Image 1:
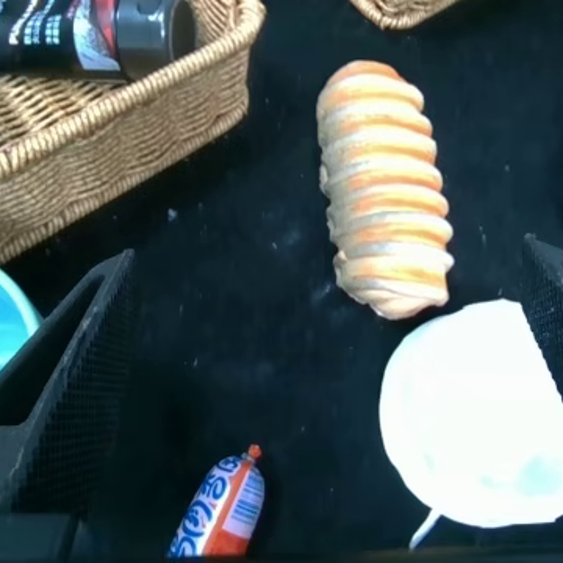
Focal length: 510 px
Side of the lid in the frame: left.
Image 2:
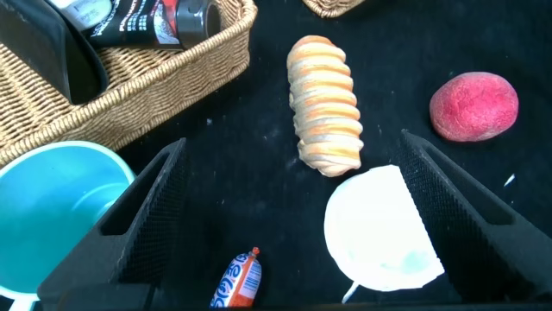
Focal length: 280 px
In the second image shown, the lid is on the right.
